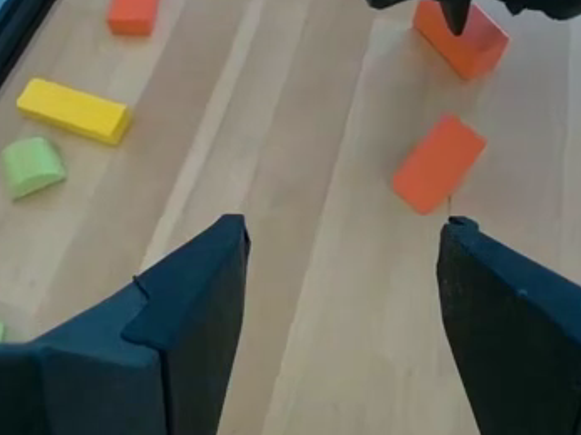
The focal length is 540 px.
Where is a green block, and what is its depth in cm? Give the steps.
Location: (30, 159)
Endpoints: (6, 174), (57, 154)
Size in the image = √((57 − 6)² + (174 − 154)²) = 55 px
Physical size ≈ 3.2 cm
Depth = focal length × physical size ÷ size in the image = 540 × 3.2 ÷ 55 = 31.4 cm
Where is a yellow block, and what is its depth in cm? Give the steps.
Location: (54, 102)
Endpoints: (68, 129), (80, 91)
Size in the image = √((80 − 68)² + (129 − 91)²) = 40 px
Physical size ≈ 2.7 cm
Depth = focal length × physical size ÷ size in the image = 540 × 2.7 ÷ 40 = 36.5 cm
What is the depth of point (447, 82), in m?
0.376
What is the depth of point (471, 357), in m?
0.087
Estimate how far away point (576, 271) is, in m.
0.311
